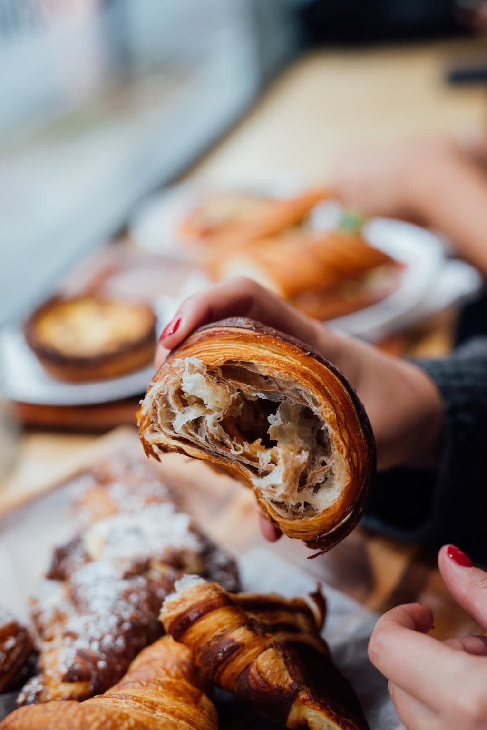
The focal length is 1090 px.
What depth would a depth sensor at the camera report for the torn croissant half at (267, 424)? approx. 18.3 inches
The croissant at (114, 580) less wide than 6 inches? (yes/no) yes
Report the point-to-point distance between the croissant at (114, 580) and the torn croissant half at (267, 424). approx. 4.8 inches
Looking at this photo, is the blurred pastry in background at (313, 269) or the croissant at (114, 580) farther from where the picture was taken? the blurred pastry in background
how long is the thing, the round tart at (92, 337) approx. 3.5 inches
